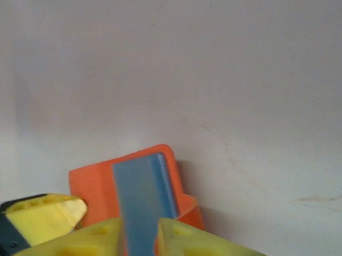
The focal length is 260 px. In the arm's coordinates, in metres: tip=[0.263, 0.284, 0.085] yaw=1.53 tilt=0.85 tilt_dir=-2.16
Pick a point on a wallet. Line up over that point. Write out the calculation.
Wallet: pixel (94, 184)
Going straight down, the gripper lands at: (233, 191)
Gap right in the picture ≈ -0.116 m
Gap up in the picture ≈ -0.015 m (measured parallel to the ground, though from here the point appears above the landing spot)
Picture right, in the arm's axes = (cos(yaw), sin(yaw)) = (cos(1.53), sin(1.53)) = (0.041, 0.999)
Picture up, in the arm's axes = (-sin(yaw), cos(yaw)) = (-0.999, 0.041)
Move = gap right × picture right + gap up × picture up = -0.116 × (0.041, 0.999) + (-0.015) × (-0.999, 0.041) = (0.010, -0.116) m
New position = tip + move = (0.263, 0.284) + (0.010, -0.116) = (0.273, 0.168) m
Length of the move = √(0.010² + (-0.116)²) = 0.116 m
Lined up to begin with (within 0.02 m)? 0.116 ≥ 0.02, so no
